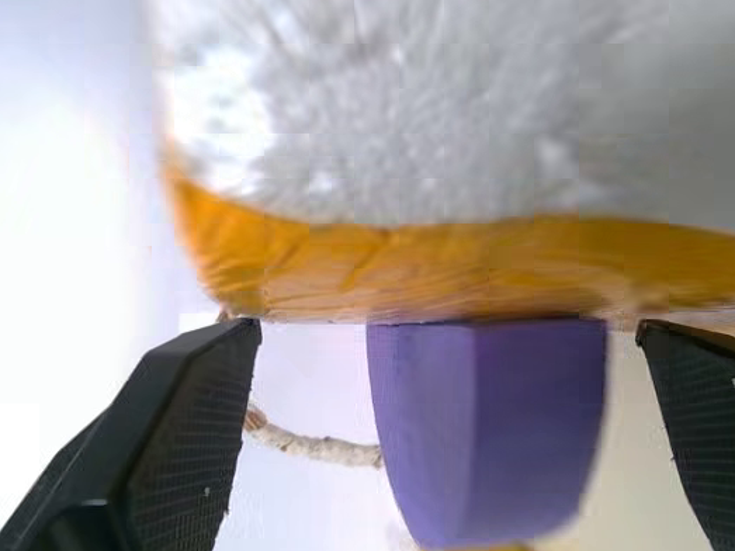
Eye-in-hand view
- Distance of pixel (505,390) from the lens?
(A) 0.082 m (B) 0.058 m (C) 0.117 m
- (A) 0.082 m
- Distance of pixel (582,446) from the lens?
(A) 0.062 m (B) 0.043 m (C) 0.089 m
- (C) 0.089 m
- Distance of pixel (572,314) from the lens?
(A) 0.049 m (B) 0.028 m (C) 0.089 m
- (C) 0.089 m
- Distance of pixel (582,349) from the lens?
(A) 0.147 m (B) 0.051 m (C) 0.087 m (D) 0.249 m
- (C) 0.087 m
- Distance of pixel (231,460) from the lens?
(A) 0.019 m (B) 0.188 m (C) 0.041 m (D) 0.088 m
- (D) 0.088 m
